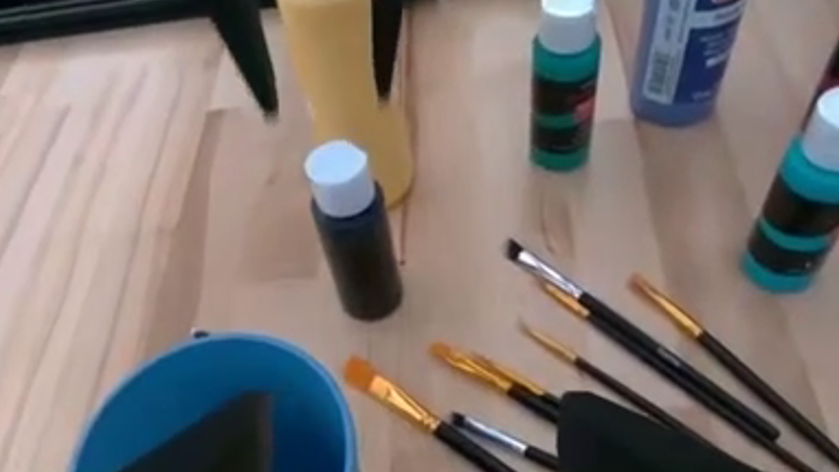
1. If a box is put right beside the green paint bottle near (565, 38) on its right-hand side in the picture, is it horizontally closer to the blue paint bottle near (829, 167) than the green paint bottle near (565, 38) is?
Yes.
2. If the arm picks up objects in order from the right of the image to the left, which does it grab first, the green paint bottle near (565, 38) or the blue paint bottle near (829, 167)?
The blue paint bottle.
